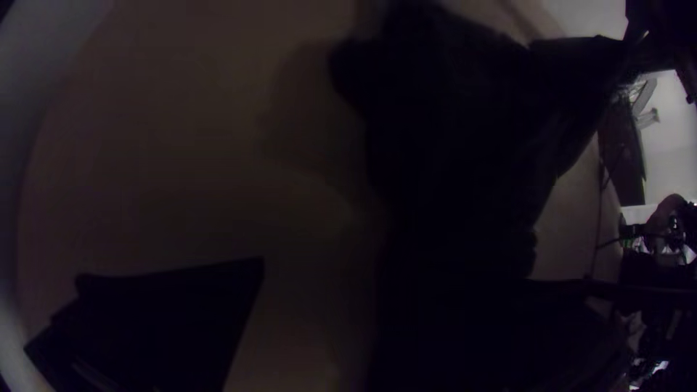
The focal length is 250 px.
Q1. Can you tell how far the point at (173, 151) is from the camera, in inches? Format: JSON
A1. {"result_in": 5.5}

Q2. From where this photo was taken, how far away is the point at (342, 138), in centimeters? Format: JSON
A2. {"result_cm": 16.1}

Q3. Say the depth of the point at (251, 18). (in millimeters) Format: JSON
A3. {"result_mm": 155}

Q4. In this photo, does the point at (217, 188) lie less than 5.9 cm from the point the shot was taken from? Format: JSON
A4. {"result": false}

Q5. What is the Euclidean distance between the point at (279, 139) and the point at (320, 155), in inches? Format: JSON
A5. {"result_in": 1.1}

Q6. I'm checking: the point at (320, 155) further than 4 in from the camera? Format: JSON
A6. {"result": true}

